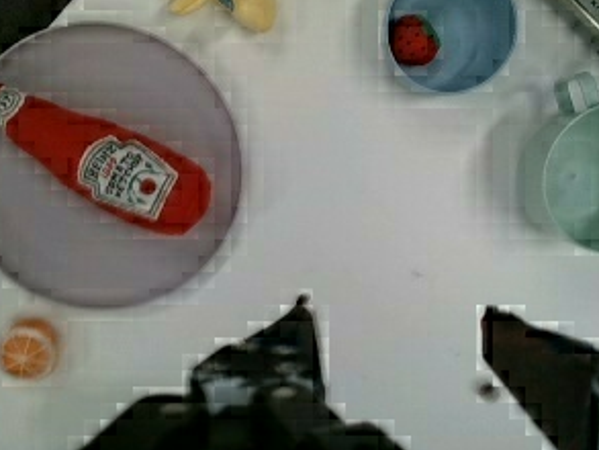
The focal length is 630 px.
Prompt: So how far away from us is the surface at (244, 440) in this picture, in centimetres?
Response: 10.3 cm

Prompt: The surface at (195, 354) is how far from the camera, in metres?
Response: 0.567 m

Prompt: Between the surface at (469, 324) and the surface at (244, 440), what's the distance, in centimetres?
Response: 50.2 cm

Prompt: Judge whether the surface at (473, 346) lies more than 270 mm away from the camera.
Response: yes

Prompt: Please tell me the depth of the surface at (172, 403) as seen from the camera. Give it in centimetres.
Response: 10.3 cm

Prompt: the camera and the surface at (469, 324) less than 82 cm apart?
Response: yes

